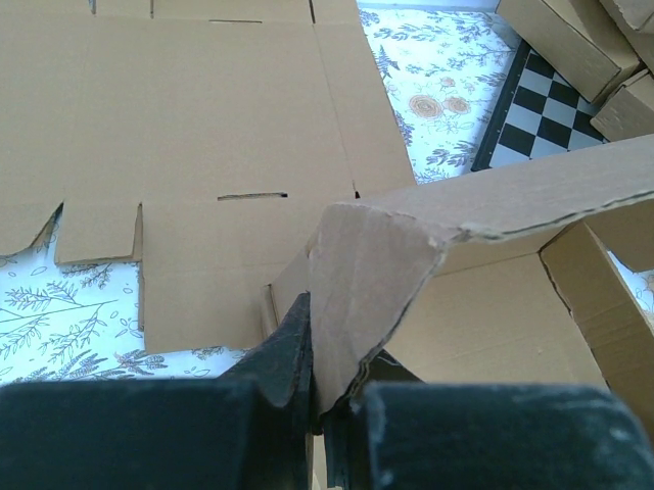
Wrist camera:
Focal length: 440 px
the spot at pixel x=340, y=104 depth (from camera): 45.2 centimetres.
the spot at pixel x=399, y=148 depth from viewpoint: 42.7 centimetres.
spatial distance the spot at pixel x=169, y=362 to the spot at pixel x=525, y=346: 27.9 centimetres.
